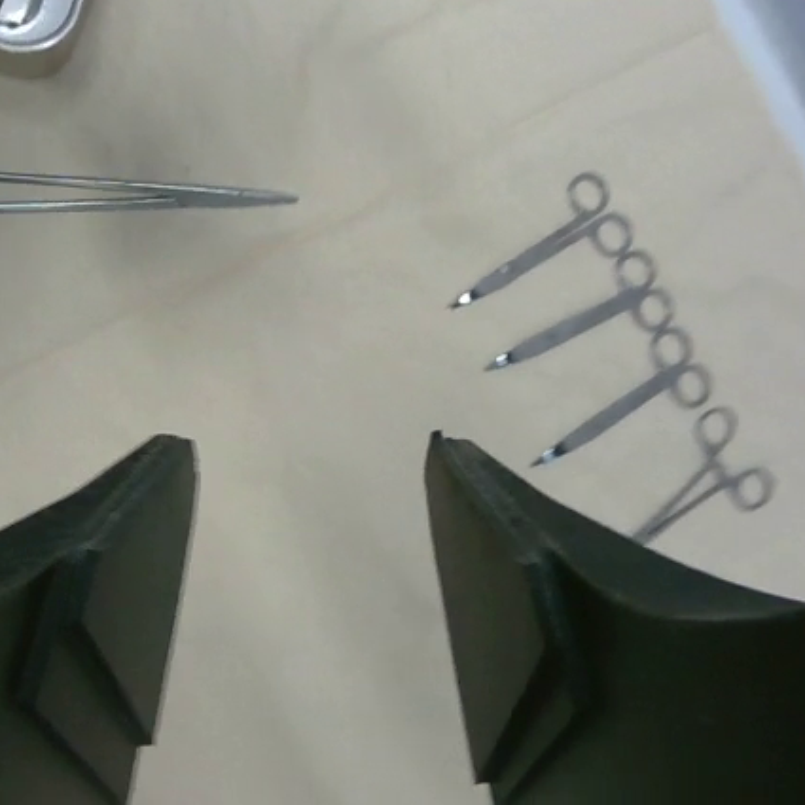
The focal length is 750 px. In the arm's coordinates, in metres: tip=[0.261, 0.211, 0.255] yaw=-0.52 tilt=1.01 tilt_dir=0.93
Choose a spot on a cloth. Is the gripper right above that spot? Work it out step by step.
Cloth: pixel (466, 398)
Going straight down, the gripper lands at: (208, 445)
Gap right in the picture ≈ 0.148 m
Gap up in the picture ≈ 0.028 m
Picture right, in the arm's axes = (cos(yaw), sin(yaw)) = (cos(-0.52), sin(-0.52)) = (0.868, -0.497)
Picture up, in the arm's axes = (-sin(yaw), cos(yaw)) = (0.497, 0.868)
Move = gap right × picture right + gap up × picture up = 0.148 × (0.868, -0.497) + 0.028 × (0.497, 0.868) = (0.142, -0.049) m
New position = tip + move = (0.261, 0.211) + (0.142, -0.049) = (0.403, 0.162) m
Distance to move = √(0.142² + (-0.049)²) = 0.150 m
Lined up (within 0.02 m)? 0.150 ≥ 0.02, so no
